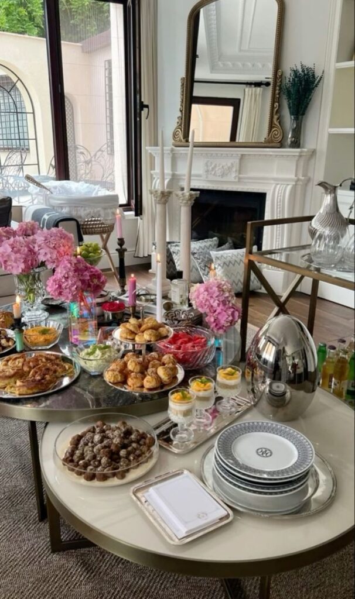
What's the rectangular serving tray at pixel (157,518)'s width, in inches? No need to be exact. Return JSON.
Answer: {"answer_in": 7}
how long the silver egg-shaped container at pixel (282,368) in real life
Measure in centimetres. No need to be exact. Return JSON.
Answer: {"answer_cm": 31}
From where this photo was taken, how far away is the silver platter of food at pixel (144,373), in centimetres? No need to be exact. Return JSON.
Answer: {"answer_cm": 225}
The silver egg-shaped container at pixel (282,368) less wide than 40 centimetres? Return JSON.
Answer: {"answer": true}
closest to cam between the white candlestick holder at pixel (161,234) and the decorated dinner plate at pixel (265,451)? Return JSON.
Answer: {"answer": "decorated dinner plate"}
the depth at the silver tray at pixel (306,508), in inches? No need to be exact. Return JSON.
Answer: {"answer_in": 67}
